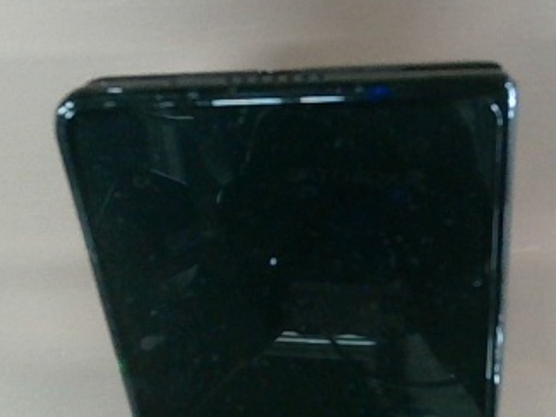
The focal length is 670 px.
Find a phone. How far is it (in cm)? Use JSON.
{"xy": [294, 230], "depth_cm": 11.2}
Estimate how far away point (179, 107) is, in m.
0.104
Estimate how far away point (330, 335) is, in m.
0.121
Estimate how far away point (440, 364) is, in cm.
12.3
